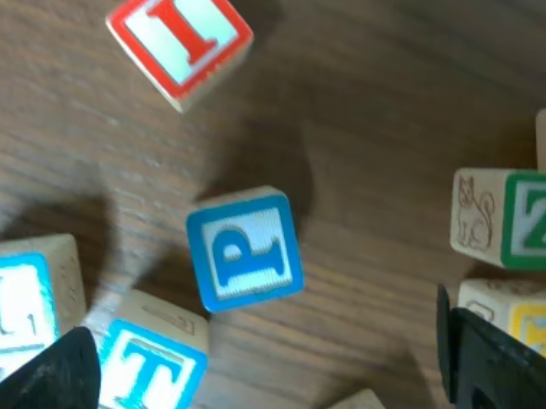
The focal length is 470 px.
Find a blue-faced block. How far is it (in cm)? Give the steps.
Pixel: (239, 226)
Edges: (232, 195), (257, 302)
Apparent size = √((257 − 232)² + (302 − 195)²) = 110 px
Actual size ≈ 3.1 cm
Depth = focal length × actual size / apparent size = 470 × 3.1 / 110 = 13.2 cm
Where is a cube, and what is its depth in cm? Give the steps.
Pixel: (520, 210)
Edges: (517, 268), (524, 172)
Apparent size = √((524 − 517)² + (268 − 172)²) = 96 px
Actual size ≈ 3.0 cm
Depth = focal length × actual size / apparent size = 470 × 3.0 / 96 = 14.7 cm
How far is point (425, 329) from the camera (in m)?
0.173
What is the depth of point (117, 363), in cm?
13.0
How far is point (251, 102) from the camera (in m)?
0.161
